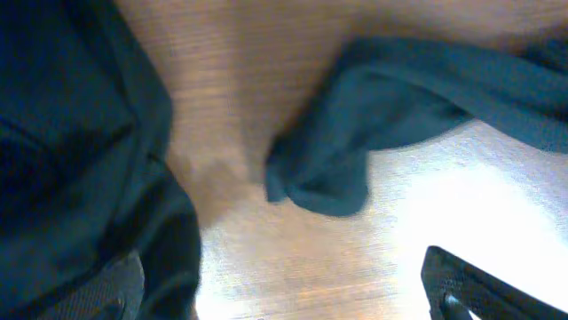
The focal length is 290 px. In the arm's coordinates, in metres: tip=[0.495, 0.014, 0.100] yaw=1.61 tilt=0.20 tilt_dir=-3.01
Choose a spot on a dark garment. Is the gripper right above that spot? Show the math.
Dark garment: pixel (406, 88)
Where the gripper would land: (286, 173)
Gap right in the image: about 0.074 m
Gap up in the image: about 0.055 m
Image right, in the arm's axes = (cos(yaw), sin(yaw)) = (cos(1.61), sin(1.61)) = (-0.039, 0.999)
Image up, in the arm's axes = (-sin(yaw), cos(yaw)) = (-0.999, -0.039)
Move = gap right * image right + gap up * image up = 0.074 * (-0.039, 0.999) + 0.055 * (-0.999, -0.039) = (-0.058, 0.072) m
Target = tip + move = (0.495, 0.014) + (-0.058, 0.072) = (0.437, 0.086) m
Distance to move = sqrt((-0.058)^2 + 0.072^2) = 0.092 m
Lined up (within 0.02 m)? 0.092 >= 0.02, so no
